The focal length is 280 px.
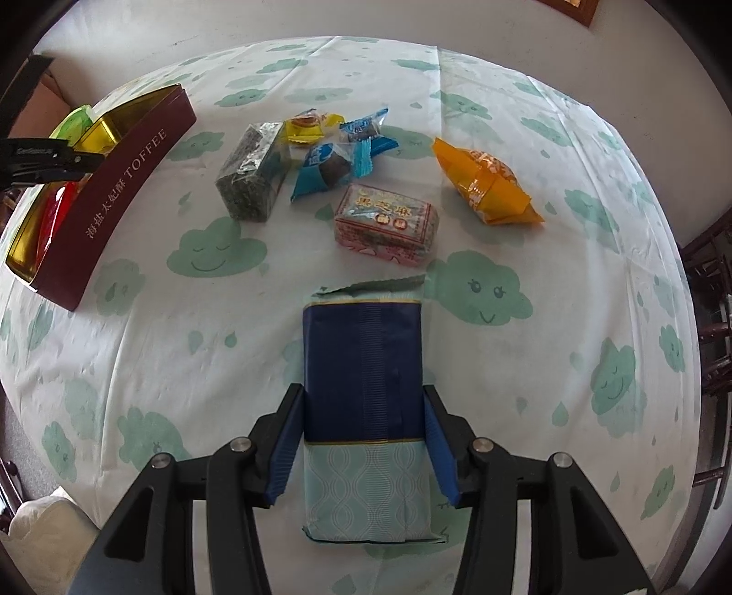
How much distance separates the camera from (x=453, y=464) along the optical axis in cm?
7.1

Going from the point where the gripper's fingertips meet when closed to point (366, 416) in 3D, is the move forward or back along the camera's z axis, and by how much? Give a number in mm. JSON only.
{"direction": "back", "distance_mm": 25}

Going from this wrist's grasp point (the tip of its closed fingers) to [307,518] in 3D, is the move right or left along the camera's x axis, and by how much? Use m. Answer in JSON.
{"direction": "left", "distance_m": 0.022}

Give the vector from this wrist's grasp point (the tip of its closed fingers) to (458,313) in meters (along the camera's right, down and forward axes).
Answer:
(0.050, -0.038, 0.010)

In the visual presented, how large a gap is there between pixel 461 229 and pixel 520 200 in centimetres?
4.1

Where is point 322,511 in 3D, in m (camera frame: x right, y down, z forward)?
(-0.015, 0.076, 0.089)

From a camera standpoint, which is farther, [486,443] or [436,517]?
[436,517]

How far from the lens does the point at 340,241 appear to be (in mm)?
146

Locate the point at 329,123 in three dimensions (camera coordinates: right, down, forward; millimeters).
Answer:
(-24, -149, 179)

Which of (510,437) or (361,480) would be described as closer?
(361,480)

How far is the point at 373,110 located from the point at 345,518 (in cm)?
28.4

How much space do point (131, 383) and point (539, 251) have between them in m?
0.269

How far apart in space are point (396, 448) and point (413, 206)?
0.370 feet

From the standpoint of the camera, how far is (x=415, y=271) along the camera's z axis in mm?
146

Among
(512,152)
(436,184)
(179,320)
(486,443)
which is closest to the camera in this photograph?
(486,443)

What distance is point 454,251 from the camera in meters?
0.152

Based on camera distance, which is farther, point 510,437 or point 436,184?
point 436,184

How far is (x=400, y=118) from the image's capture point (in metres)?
0.197

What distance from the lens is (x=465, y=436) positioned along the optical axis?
8.1cm

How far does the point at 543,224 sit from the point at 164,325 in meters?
0.256

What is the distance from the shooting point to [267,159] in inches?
5.32

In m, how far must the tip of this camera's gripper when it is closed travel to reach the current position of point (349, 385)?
0.023

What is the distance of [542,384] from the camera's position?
127 mm

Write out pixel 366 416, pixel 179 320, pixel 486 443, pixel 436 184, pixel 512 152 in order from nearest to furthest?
pixel 486 443
pixel 366 416
pixel 179 320
pixel 436 184
pixel 512 152

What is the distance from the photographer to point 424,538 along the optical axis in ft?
0.276

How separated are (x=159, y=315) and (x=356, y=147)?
15.7 cm

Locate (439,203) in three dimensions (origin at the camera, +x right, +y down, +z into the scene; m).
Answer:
(0.050, -0.071, 0.163)
